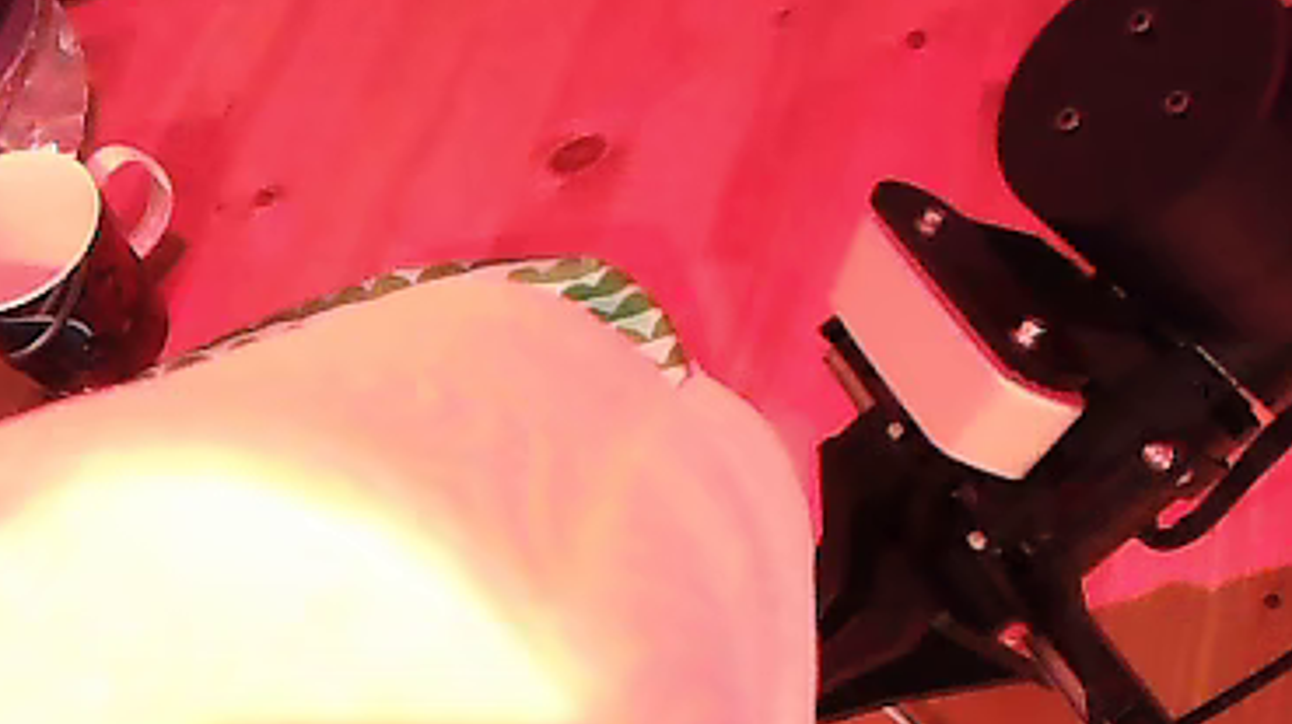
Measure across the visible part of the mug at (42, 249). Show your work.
True size ≈ 9.7 cm
Edge pixels: (42, 148), (42, 382)
Apparent size = 382 - 148 = 234 px
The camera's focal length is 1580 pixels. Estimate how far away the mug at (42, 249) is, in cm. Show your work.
Depth = focal length × true size / apparent size = 1580 × 9.7 / 234 = 65.5 cm
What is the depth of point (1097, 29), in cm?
34.5
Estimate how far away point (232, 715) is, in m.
0.103
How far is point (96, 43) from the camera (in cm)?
80.1
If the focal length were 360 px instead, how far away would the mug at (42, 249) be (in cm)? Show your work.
Depth = focal length × true size / apparent size = 360 × 9.7 / 234 = 14.9 cm
